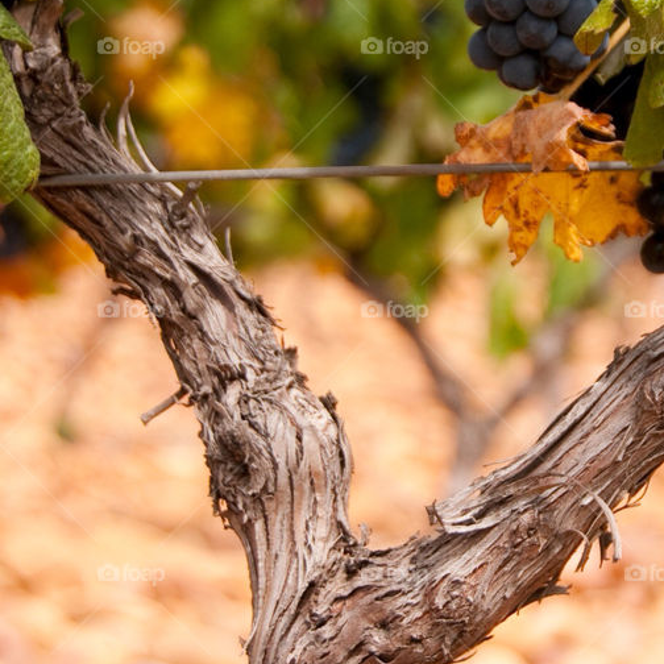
Please report the distance between the lens and the metal wire at pixel (453, 170). Round it.

Roughly 85 cm from the viewpoint.

is the yellow autumn leaf at pixel (548, 177) closer than 50 cm to the camera
Yes or no?

no

Work out how far point (535, 548) is from the camera's viewpoint. Round it.

Maybe 82 cm.

